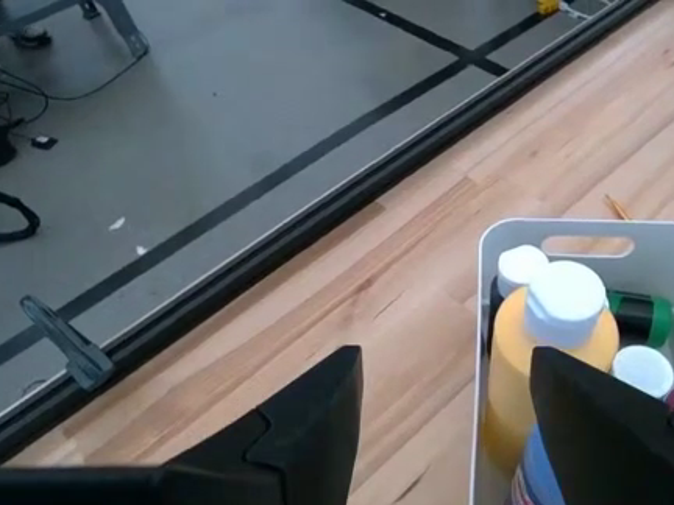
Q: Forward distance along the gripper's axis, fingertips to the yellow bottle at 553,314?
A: 6.7 cm
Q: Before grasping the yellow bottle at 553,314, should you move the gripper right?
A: Yes
